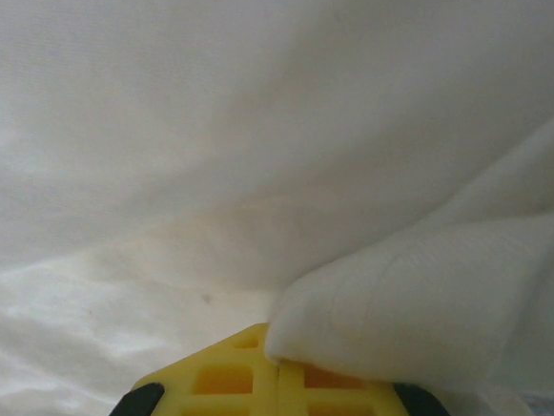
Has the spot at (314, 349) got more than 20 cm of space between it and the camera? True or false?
false

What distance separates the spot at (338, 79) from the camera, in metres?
0.072 m

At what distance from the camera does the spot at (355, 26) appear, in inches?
2.6 in

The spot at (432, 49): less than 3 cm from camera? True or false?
false

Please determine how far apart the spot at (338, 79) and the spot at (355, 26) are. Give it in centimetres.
1.0 cm

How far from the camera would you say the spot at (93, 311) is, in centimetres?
12.7 cm

